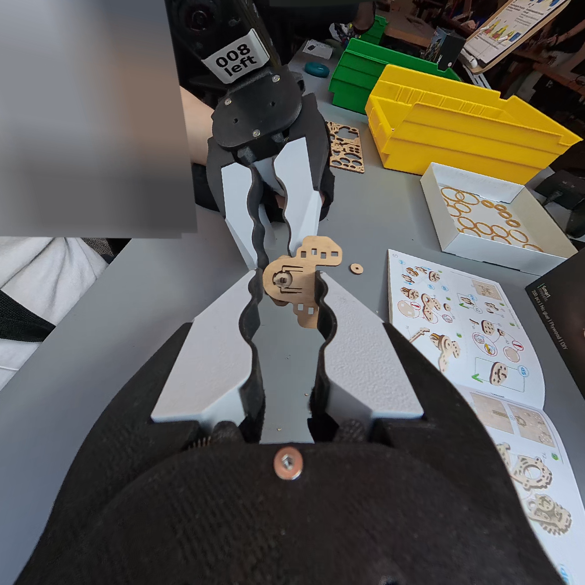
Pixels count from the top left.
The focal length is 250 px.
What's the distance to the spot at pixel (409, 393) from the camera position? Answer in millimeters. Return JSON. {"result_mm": 68}
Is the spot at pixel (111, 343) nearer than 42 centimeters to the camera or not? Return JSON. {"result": true}
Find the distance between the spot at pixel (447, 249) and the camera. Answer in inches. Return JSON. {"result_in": 12.6}
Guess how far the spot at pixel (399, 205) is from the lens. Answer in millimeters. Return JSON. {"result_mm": 376}
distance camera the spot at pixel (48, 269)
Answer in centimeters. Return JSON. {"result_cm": 23.7}
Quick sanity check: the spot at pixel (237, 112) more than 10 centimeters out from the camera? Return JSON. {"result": true}
